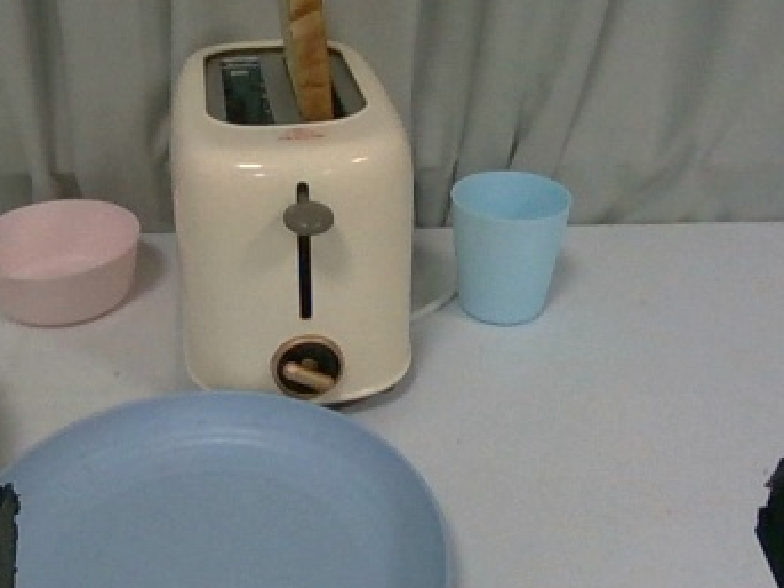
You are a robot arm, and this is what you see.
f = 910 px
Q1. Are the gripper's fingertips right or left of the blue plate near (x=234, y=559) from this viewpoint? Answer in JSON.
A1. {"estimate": "right"}

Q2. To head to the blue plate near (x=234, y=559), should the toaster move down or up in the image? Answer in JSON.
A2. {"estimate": "down"}

